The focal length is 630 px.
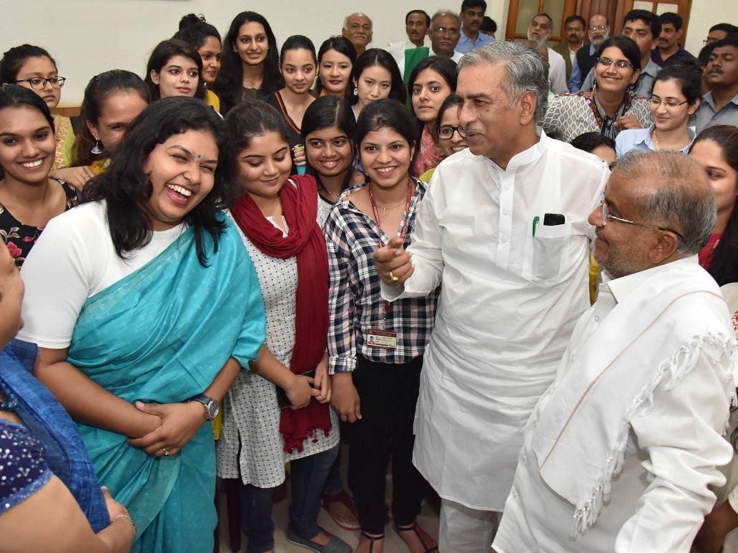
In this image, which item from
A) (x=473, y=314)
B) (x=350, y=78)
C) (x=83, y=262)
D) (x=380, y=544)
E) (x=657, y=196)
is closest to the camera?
(x=657, y=196)

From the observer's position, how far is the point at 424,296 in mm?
2157

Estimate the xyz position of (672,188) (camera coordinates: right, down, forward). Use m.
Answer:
(0.62, -0.18, 1.25)

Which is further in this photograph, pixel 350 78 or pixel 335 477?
pixel 350 78

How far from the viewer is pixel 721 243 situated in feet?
6.92

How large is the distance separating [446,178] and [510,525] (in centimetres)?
104

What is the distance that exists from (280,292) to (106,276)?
2.11ft

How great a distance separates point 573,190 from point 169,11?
4377 millimetres

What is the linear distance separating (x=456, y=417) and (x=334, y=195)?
39.9 inches

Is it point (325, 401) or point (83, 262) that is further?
point (325, 401)

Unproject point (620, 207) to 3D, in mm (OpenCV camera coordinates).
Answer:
(541, -149, 1330)

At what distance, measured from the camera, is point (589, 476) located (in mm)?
1306

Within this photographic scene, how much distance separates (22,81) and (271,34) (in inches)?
60.9

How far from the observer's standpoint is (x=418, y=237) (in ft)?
6.84

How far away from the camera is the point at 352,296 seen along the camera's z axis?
2.19m

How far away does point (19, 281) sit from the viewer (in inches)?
45.0

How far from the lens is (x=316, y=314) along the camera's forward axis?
2.16m

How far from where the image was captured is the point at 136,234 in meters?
1.57

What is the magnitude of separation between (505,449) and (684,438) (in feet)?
2.66

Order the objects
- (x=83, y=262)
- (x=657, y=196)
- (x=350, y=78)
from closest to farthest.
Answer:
(x=657, y=196) < (x=83, y=262) < (x=350, y=78)

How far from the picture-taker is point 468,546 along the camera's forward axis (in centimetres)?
216

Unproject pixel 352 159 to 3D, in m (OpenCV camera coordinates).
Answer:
(-0.06, -0.46, 2.44)
